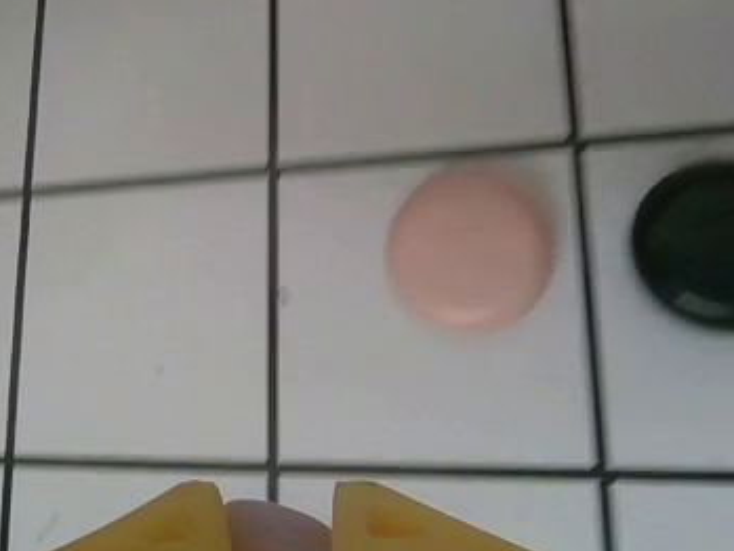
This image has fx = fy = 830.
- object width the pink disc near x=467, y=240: 4.8 cm
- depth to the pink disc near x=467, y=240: 24.6 cm
